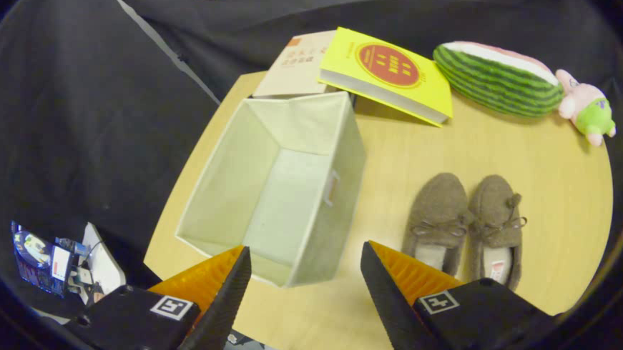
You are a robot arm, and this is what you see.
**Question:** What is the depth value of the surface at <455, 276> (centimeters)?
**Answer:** 28 cm.

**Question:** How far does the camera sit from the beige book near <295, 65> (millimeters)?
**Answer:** 472 mm.

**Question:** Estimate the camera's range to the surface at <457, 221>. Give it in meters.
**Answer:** 0.27 m.

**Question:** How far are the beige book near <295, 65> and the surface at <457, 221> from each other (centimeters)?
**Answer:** 47 cm.

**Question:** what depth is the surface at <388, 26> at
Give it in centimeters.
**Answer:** 51 cm.

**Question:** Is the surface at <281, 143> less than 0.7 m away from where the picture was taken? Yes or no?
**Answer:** Yes.

